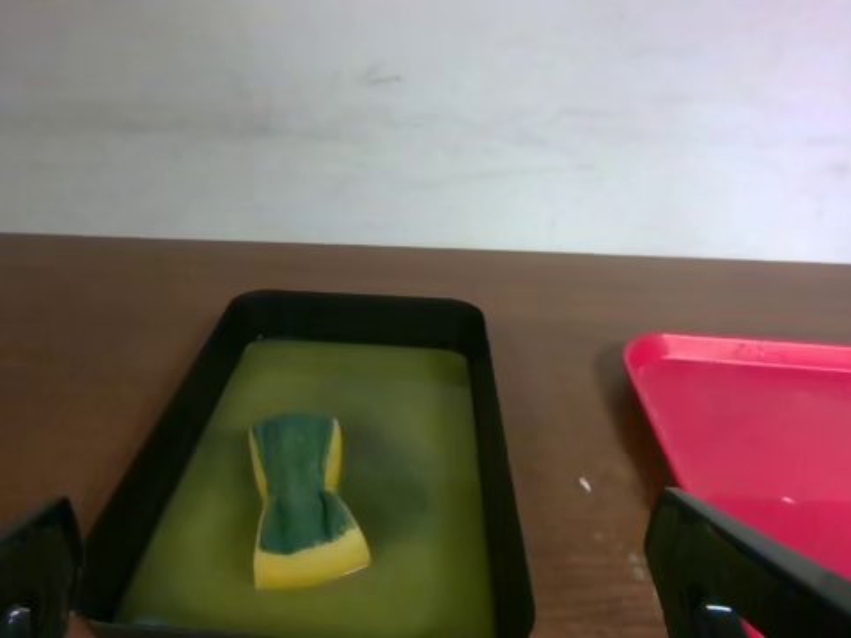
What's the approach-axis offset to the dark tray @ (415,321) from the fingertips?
32.6 centimeters
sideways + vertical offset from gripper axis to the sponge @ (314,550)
left 2.4 centimeters, down 13.5 centimeters
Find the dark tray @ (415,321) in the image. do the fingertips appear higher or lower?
lower
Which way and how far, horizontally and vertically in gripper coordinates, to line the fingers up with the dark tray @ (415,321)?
right 3.6 centimeters, down 12.3 centimeters
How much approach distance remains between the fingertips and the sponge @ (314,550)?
11.7 centimeters
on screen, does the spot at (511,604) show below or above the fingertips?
below
